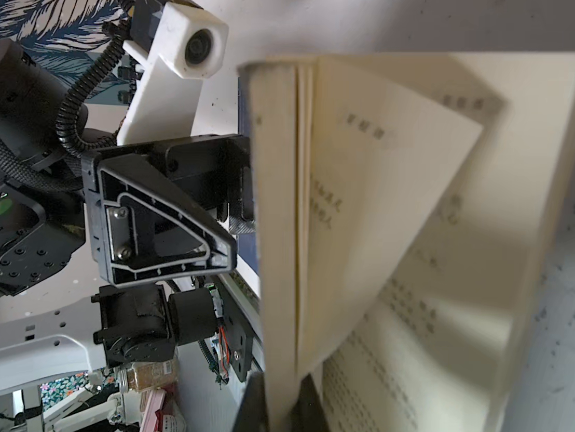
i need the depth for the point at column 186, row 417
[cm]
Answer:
73.6
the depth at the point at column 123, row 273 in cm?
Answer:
18.7
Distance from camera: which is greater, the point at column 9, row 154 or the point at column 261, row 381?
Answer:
point at column 9, row 154
